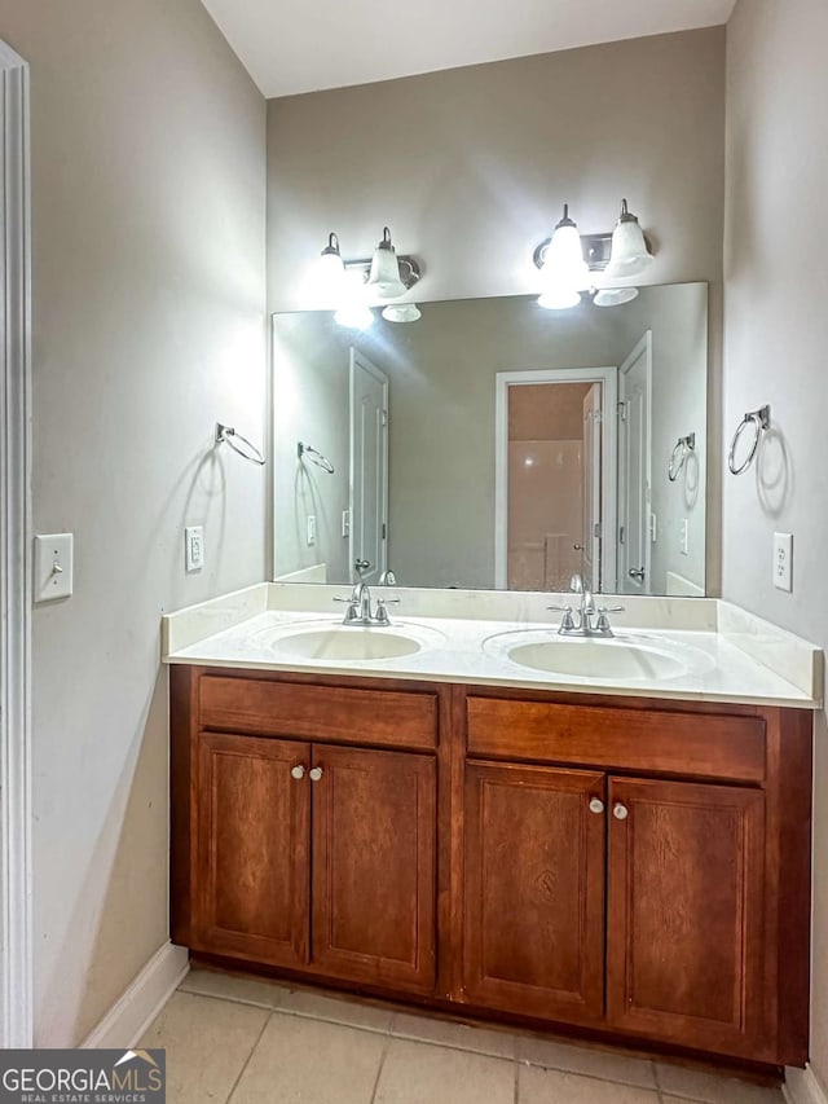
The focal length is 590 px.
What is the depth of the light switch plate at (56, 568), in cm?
111.9
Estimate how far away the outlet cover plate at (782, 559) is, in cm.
130.5
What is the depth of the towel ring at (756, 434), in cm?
146.6
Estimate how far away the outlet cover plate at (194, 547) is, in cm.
160.3
